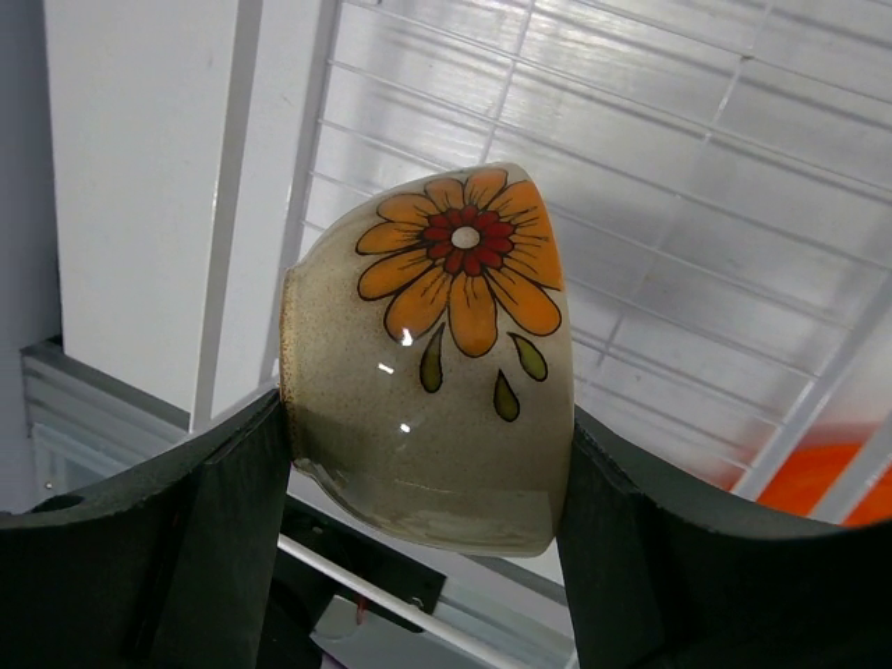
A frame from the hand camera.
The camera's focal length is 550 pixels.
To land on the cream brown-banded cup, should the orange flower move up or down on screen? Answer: Down
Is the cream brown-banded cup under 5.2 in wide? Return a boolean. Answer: True
